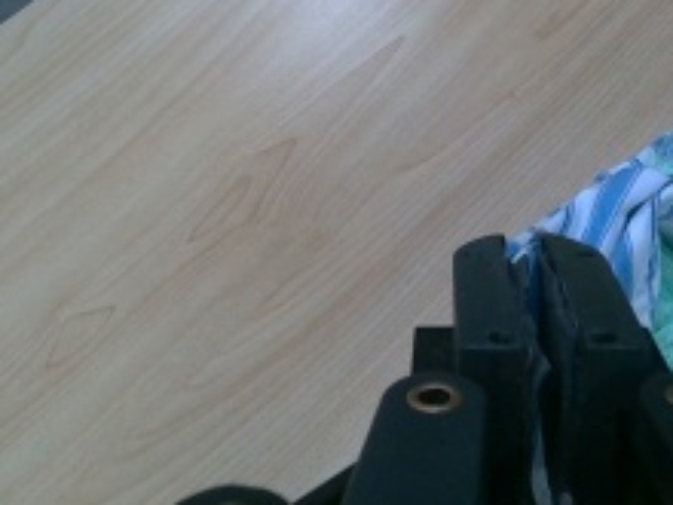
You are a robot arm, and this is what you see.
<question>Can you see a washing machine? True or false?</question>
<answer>false</answer>
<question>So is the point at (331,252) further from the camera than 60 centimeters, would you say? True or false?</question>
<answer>false</answer>
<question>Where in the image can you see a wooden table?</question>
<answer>(111,194)</answer>
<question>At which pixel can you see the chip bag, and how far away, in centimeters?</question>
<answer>chip bag not visible</answer>
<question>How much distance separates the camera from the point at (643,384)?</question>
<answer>6.8 centimeters</answer>
